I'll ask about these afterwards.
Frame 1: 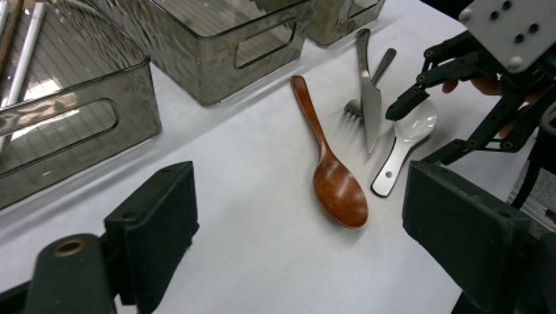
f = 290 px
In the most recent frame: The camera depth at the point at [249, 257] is 0.204 metres.
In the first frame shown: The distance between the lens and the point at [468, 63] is 0.231 metres.
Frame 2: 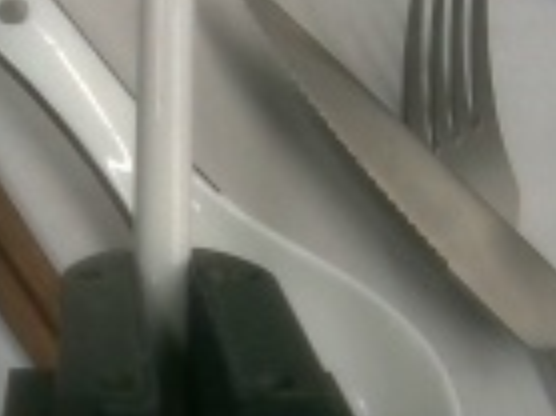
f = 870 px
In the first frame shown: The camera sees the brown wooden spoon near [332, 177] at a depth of 0.235 metres.
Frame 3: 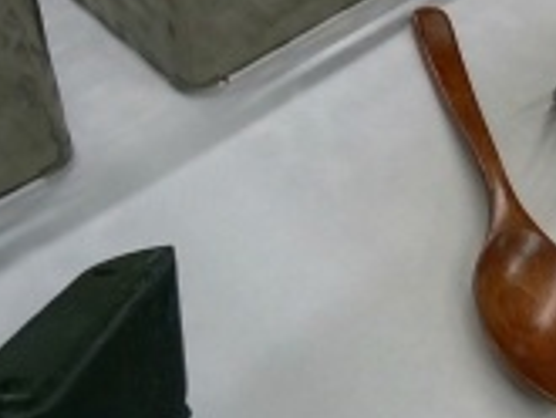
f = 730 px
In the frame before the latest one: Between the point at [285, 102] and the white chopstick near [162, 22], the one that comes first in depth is the white chopstick near [162, 22].
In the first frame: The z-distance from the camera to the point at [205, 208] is 0.220 metres.
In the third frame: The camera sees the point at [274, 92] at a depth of 0.285 metres.
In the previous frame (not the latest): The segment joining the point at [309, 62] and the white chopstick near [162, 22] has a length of 0.084 metres.
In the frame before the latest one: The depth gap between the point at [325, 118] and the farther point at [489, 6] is 0.034 metres.
